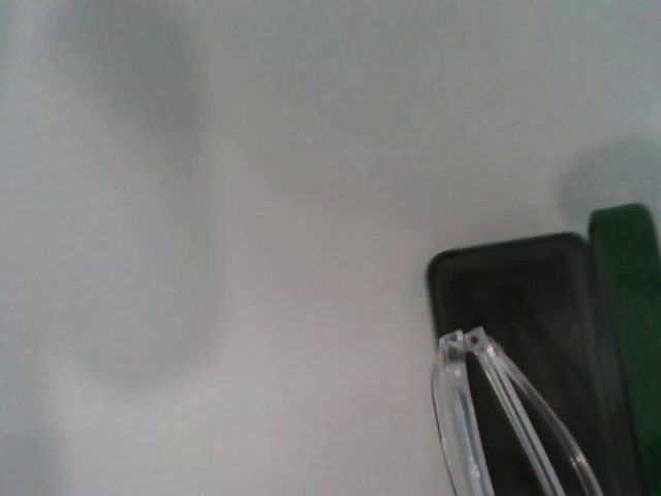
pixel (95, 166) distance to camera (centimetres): 29
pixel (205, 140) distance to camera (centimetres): 29
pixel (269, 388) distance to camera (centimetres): 28
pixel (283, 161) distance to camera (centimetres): 29
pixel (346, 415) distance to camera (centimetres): 27
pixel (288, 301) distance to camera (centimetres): 28
